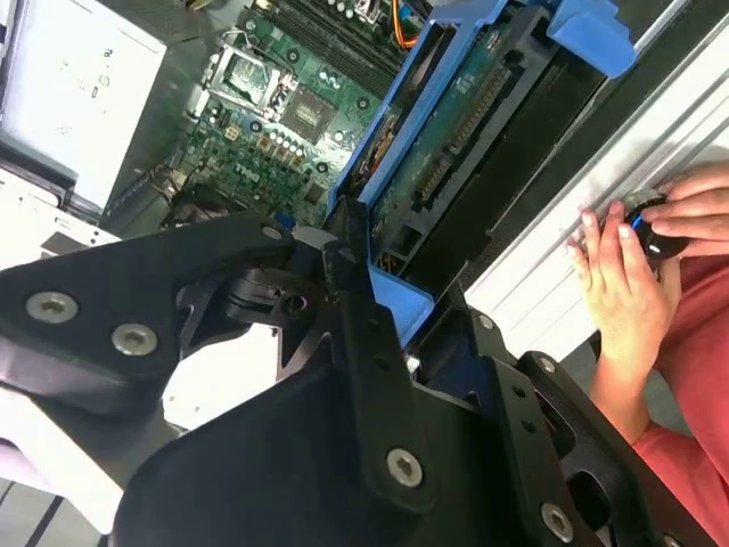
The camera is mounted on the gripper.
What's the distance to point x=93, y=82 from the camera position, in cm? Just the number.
28.4

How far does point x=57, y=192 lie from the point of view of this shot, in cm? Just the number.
31.5

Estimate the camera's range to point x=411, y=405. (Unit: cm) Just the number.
7.4

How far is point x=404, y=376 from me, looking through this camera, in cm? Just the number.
8.0

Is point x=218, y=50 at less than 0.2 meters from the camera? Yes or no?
no

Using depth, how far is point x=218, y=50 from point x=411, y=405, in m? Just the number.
0.400

